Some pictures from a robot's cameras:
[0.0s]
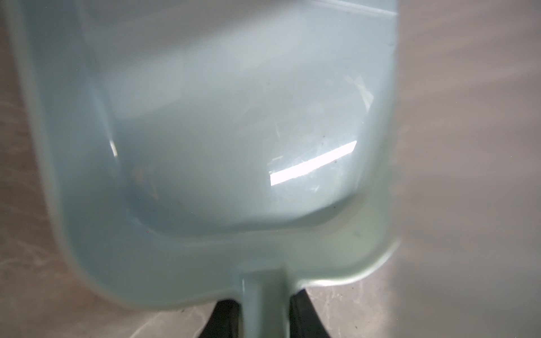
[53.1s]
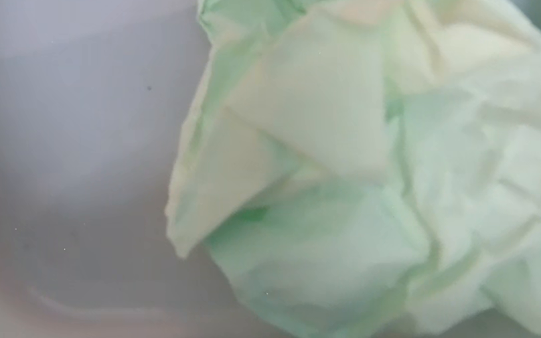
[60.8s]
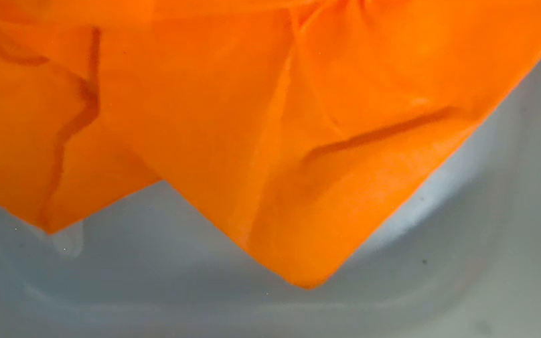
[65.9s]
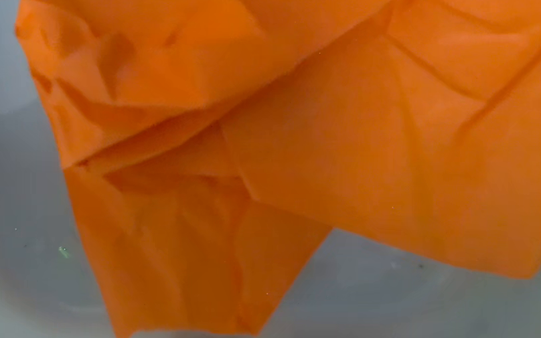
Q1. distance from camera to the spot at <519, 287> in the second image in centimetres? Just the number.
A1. 8.3

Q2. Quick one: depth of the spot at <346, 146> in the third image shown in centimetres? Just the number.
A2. 7.7

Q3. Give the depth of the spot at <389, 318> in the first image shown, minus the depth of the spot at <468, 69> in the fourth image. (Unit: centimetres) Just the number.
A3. 6.3

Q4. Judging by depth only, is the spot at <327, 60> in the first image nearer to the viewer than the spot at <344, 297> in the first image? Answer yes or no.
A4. Yes.

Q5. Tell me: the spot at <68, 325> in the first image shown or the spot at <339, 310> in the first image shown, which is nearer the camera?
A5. spot at <68, 325> in the first image shown

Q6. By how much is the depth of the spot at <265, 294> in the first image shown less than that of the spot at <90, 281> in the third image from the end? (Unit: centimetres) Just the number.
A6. 2.2

